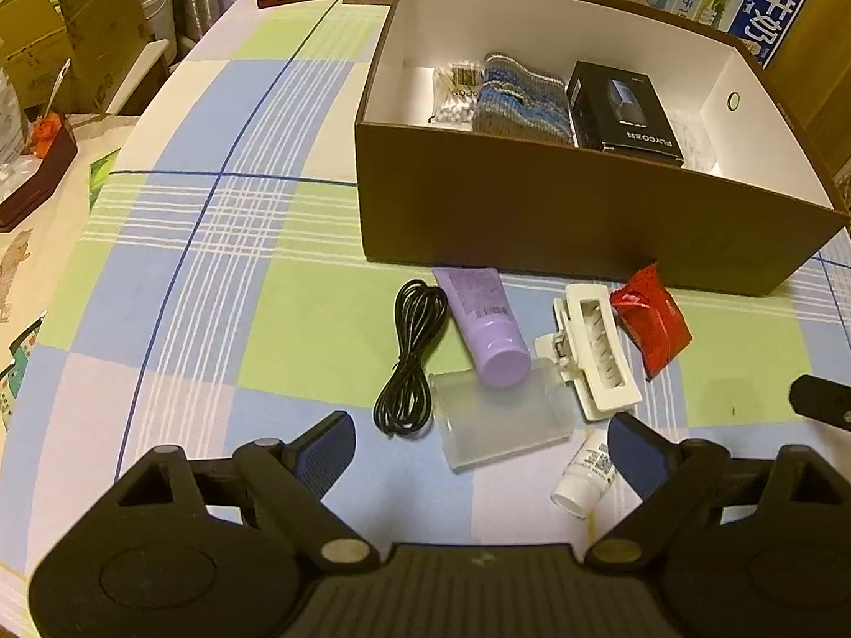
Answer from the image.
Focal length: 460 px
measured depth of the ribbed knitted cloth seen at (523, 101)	37cm.
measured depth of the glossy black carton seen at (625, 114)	37cm.
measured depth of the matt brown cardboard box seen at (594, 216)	27cm.
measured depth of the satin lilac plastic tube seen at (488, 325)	25cm.
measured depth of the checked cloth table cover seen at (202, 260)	29cm.
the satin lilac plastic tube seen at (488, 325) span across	3cm.
